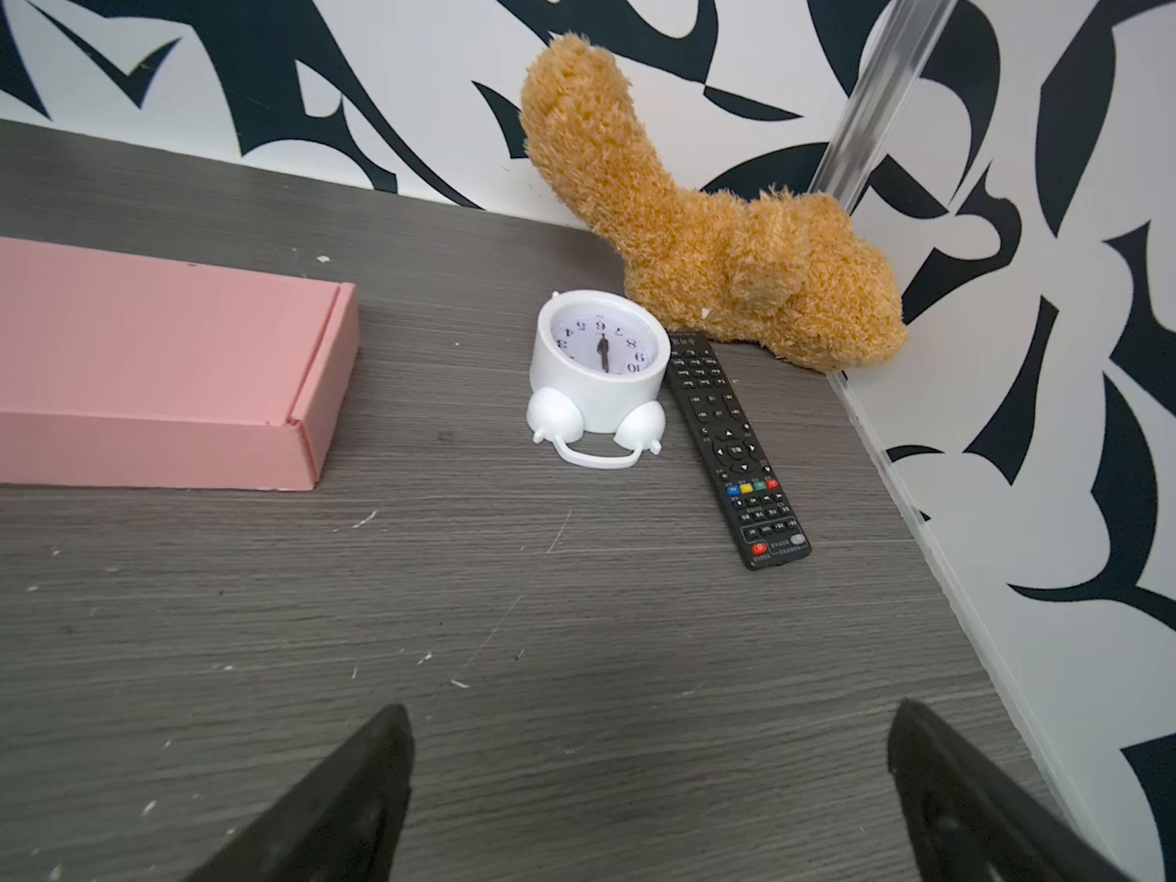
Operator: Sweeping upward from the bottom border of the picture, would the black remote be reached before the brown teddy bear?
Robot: yes
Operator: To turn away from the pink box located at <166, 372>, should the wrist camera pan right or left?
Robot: right
